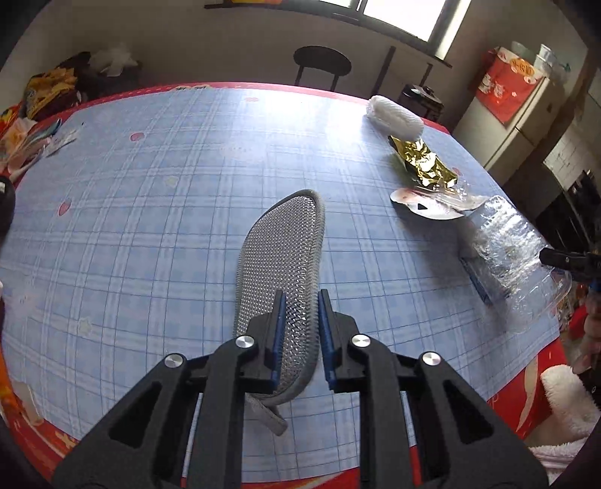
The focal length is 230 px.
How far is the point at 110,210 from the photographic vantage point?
20.1 cm

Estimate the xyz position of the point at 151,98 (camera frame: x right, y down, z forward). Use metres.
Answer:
(-0.316, -0.302, 0.342)

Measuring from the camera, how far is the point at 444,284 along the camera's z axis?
240mm

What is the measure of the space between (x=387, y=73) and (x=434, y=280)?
4.752 ft

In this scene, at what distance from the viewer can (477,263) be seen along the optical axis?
24.2 cm

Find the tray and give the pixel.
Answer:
(515,256)

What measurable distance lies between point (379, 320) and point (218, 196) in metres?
0.210

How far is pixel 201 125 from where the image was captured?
30.7cm

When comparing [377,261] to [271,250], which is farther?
[377,261]

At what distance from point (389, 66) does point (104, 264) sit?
5.245 ft

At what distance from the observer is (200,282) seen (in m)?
0.188

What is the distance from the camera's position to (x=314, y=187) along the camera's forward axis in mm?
276

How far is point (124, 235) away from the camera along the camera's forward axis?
0.627 ft

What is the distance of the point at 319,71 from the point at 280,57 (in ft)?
0.807

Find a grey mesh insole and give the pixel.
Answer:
(286, 263)

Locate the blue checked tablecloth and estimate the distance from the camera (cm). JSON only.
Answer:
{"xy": [150, 211], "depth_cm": 21.3}

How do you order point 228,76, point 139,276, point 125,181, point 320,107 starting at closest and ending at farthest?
point 139,276, point 125,181, point 320,107, point 228,76

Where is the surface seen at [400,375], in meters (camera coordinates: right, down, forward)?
(0.035, 0.047, 0.066)

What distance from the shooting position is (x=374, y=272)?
0.753 ft

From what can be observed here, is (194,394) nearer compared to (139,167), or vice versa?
(194,394)

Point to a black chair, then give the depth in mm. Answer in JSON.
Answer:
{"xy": [321, 64], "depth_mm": 756}
